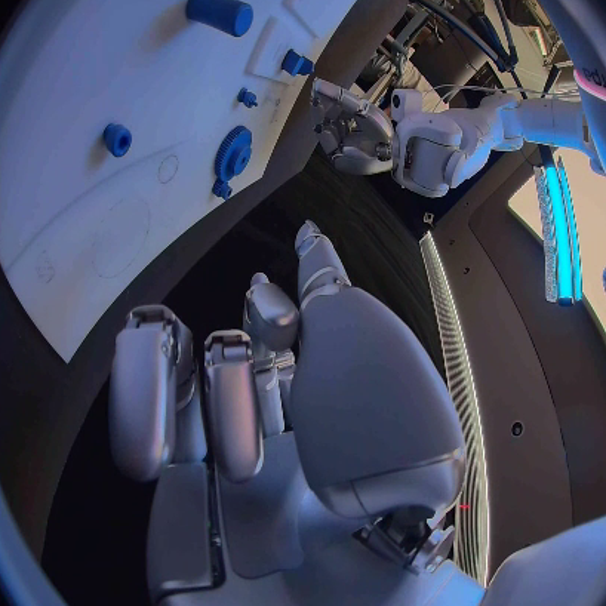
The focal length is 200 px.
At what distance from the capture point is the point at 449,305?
2000mm

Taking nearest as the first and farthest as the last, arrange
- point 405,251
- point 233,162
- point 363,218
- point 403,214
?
point 233,162, point 363,218, point 405,251, point 403,214

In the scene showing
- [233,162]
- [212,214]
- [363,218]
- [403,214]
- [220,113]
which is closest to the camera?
[220,113]

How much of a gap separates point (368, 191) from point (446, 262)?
1388 mm

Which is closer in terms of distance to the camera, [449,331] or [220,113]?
[220,113]

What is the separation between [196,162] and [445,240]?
3.229m

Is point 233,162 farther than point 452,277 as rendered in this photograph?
No

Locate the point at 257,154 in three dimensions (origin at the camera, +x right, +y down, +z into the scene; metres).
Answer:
(-0.079, -0.198, 0.297)

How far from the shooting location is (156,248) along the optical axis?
0.609 ft

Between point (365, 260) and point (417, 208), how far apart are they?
204.2cm

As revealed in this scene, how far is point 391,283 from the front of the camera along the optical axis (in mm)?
1454

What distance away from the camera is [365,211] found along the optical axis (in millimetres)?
1712

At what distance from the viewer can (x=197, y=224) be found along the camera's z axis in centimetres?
27.1

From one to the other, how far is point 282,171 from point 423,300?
1.882 m

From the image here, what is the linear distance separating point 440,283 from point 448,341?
717 mm

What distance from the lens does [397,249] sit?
1900mm

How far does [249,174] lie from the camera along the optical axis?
1.054 ft

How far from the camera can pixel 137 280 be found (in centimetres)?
18.1

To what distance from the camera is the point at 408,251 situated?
2.172 m

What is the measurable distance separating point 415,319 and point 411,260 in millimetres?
829

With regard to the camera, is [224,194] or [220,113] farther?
[224,194]

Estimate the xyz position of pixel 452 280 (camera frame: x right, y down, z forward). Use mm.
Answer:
(1911, -245, 2113)

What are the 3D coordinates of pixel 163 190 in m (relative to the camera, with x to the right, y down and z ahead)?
(-0.130, -0.084, 0.151)
